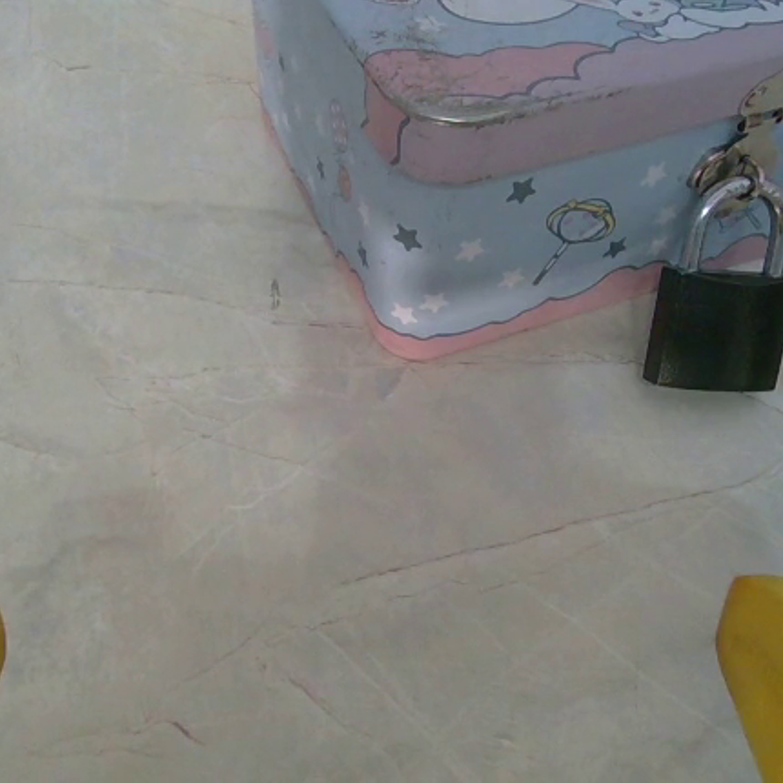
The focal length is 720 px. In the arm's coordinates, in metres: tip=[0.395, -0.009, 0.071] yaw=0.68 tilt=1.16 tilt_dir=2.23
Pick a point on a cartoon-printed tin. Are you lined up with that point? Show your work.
Cartoon-printed tin: pixel (503, 86)
Spot straight below the gripper: (347, 718)
Error right in the image ≈ 0.027 m
Error up in the image ≈ 0.089 m
Image right, in the arm's axes = (cos(yaw), sin(yaw)) = (cos(0.68), sin(0.68)) = (0.778, 0.629)
Image up, in the arm's axes = (-sin(yaw), cos(yaw)) = (-0.629, 0.778)
Move = error right × image right + error up × image up = 0.027 × (0.778, 0.629) + 0.089 × (-0.629, 0.778) = (-0.035, 0.086) m
Goal = tip + move = (0.395, -0.009) + (-0.035, 0.086) = (0.360, 0.077) m
Length of the move = √((-0.035)² + 0.086²) = 0.093 m
Lined up (within 0.02 m)? 0.093 ≥ 0.02, so no
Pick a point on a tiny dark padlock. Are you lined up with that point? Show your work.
Tiny dark padlock: pixel (721, 323)
Spot straight below the gripper: (347, 718)
Error right in the image ≈ 0.086 m
Error up in the image ≈ 0.078 m
Image right, in the arm's axes = (cos(yaw), sin(yaw)) = (cos(0.68), sin(0.68)) = (0.778, 0.629)
Image up, in the arm's axes = (-sin(yaw), cos(yaw)) = (-0.629, 0.778)
Move = error right × image right + error up × image up = 0.086 × (0.778, 0.629) + 0.078 × (-0.629, 0.778) = (0.018, 0.115) m
Goal = tip + move = (0.395, -0.009) + (0.018, 0.115) = (0.413, 0.106) m
Length of the move = √(0.018² + 0.115²) = 0.116 m
Lined up (within 0.02 m)? 0.116 ≥ 0.02, so no
